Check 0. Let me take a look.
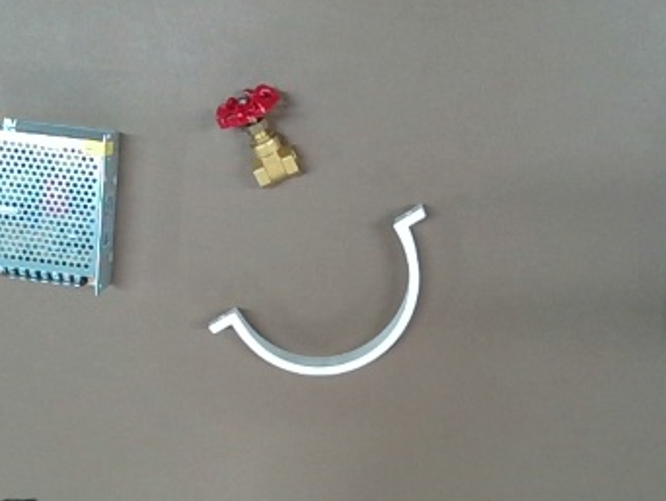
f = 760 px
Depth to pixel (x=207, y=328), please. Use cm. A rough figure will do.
About 64 centimetres

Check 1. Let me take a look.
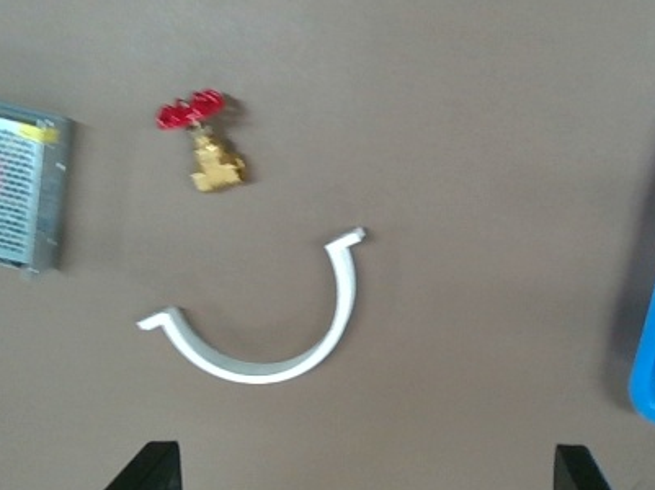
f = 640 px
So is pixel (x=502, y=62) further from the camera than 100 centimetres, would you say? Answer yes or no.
No

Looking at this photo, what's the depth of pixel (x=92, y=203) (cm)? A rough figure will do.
About 55 centimetres

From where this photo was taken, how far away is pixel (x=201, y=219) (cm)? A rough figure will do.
About 54 centimetres

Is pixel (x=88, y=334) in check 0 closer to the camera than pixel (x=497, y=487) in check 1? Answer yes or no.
No

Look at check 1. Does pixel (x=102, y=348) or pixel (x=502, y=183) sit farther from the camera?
Pixel (x=102, y=348)

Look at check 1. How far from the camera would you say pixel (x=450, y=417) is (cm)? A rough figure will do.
About 54 centimetres

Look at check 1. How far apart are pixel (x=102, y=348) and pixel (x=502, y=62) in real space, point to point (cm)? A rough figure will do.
About 41 centimetres

